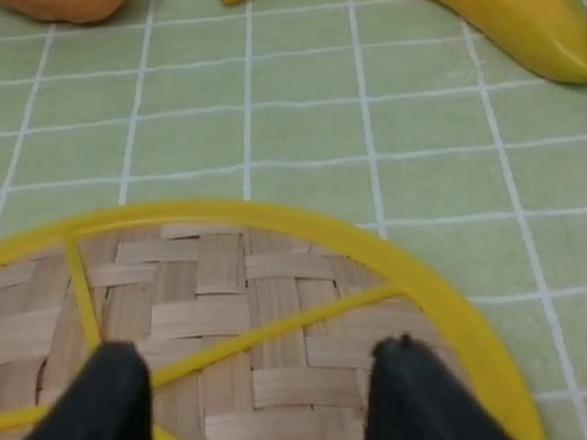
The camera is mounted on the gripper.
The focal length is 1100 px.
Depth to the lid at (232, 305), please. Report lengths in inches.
13 inches
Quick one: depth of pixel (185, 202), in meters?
0.37 meters
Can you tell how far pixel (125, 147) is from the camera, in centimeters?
42 centimeters
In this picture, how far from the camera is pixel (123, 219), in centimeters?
37 centimeters
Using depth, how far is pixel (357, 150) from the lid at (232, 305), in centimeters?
10 centimeters
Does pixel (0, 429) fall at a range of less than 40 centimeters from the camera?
Yes
